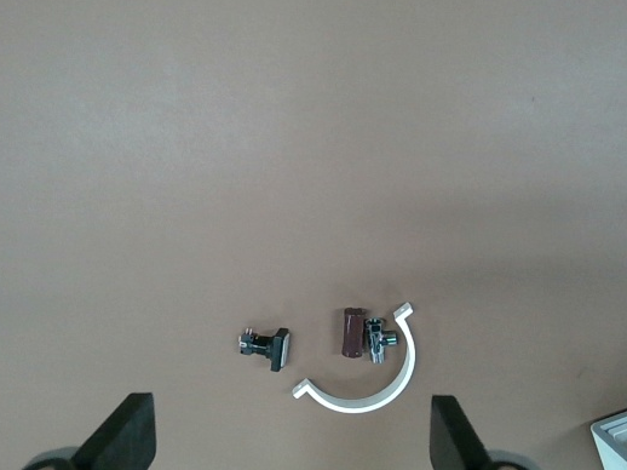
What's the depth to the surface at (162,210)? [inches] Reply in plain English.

The camera is 24.1 inches from the surface at (162,210).

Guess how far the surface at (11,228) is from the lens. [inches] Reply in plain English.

Depth: 24.2 inches.

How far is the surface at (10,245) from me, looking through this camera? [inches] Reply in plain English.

I'd say 24.4 inches.

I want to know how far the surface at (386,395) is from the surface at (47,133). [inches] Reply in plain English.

Close to 21.9 inches.

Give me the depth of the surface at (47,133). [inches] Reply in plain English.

Close to 23.5 inches.

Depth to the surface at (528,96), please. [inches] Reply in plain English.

The camera is 23.0 inches from the surface at (528,96).

